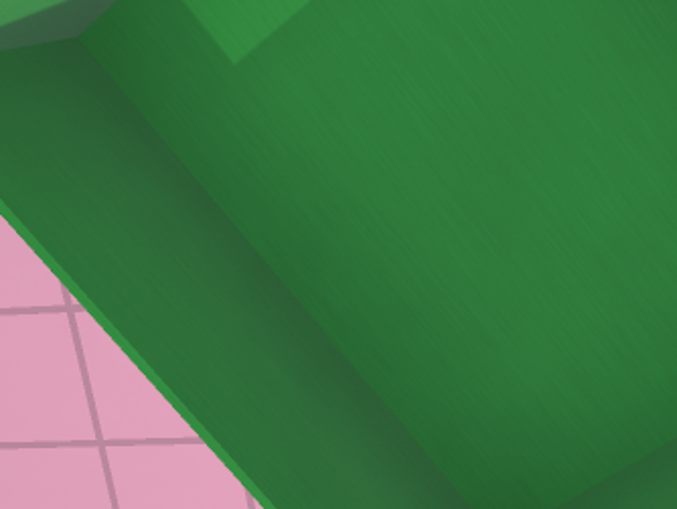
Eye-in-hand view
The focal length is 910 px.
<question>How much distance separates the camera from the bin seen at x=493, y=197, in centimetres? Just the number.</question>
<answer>21.2</answer>
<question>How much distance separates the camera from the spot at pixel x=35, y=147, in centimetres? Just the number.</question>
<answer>18.3</answer>
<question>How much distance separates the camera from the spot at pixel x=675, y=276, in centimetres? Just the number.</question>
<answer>20.8</answer>
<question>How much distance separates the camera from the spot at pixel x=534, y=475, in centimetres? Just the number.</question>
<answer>23.3</answer>
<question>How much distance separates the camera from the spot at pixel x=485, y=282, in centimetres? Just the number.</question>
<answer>21.9</answer>
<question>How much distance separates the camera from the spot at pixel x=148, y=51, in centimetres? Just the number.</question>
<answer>22.0</answer>
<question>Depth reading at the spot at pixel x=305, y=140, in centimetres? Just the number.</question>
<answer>21.8</answer>
